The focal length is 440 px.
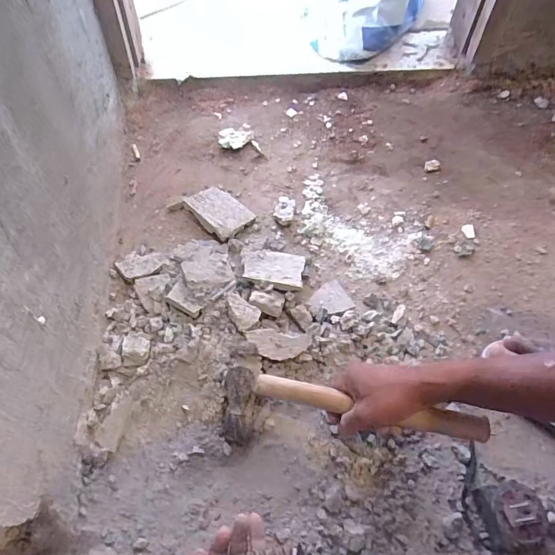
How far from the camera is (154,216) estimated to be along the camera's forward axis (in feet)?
2.513

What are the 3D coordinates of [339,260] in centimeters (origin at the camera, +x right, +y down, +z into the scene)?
(10.2, -2.8, 71.9)

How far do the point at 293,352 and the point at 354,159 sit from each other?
0.434 metres

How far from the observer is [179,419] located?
578mm

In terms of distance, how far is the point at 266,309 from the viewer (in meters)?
0.634

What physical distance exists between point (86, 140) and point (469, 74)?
806mm

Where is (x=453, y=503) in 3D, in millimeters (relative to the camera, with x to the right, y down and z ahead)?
(210, 269, 532)

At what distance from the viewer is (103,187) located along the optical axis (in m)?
0.726

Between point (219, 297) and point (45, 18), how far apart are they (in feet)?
1.341

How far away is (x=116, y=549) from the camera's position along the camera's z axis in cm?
50.3

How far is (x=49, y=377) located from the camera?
465 millimetres

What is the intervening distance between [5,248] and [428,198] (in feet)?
2.194

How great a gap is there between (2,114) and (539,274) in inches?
30.03

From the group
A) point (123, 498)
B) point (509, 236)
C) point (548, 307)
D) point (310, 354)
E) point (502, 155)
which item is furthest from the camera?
point (502, 155)

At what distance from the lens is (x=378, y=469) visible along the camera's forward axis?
0.548m

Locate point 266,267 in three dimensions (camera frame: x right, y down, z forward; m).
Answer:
(-0.017, -0.015, 0.674)

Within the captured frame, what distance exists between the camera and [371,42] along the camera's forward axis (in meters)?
0.918

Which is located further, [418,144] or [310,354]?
[418,144]

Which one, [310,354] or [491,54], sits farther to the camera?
[491,54]

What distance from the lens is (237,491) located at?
1.776 feet

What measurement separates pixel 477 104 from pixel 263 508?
0.903 m

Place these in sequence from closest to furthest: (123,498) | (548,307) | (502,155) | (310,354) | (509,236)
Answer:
(123,498)
(310,354)
(548,307)
(509,236)
(502,155)

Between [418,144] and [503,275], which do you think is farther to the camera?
[418,144]
